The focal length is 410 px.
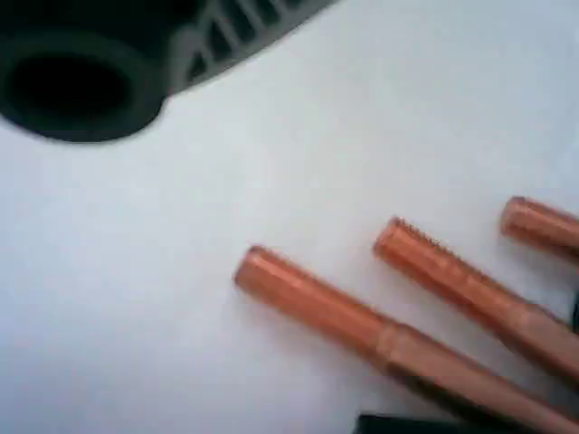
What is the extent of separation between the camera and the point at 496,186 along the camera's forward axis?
0.175m

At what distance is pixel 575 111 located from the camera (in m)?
0.162

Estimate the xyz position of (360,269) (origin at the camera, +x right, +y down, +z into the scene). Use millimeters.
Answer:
(36, 28, 192)

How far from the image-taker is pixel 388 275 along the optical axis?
193 millimetres

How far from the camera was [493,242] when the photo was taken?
185 millimetres

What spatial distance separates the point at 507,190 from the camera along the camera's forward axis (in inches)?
6.92

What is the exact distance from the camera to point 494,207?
0.587 ft

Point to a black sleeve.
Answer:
[72,86]

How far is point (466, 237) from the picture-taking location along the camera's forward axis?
184mm

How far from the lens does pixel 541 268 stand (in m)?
0.188
